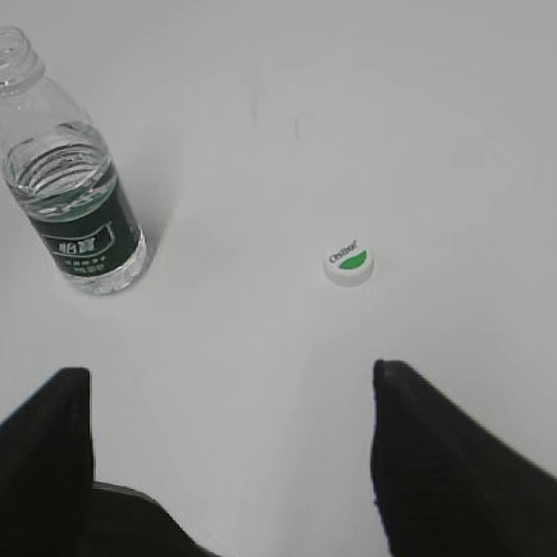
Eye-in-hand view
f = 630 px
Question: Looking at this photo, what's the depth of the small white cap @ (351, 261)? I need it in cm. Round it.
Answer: ~39 cm

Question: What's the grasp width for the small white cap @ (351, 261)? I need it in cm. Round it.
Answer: ~3 cm

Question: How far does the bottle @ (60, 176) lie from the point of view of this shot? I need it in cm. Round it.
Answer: ~33 cm

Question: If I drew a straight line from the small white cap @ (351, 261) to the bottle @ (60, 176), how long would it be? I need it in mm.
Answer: ~178 mm

